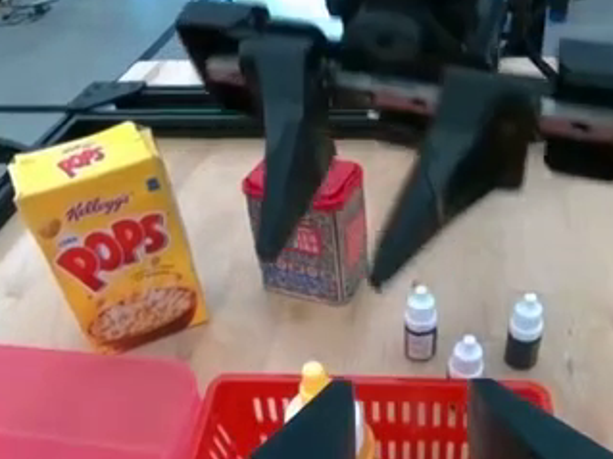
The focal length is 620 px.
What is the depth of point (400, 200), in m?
0.207
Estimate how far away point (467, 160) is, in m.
0.212
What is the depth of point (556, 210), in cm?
45.5
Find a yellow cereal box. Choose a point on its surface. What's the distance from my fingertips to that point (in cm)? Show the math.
Where the fingertips would meet: pixel (407, 401), depth ≈ 11.0 cm
Yellow cereal box: pixel (95, 191), depth ≈ 31.0 cm
Ahead = object depth − fingertip depth = 31.0 − 11.0 = 20.0 cm
Right of the fingertips ≈ -13.7 cm
Down from the fingertips ≈ -7.0 cm
Distance = √(ahead² + right² + down²) = √(20.0² + (-13.7)² + (-7.0)²) = 25.2 cm
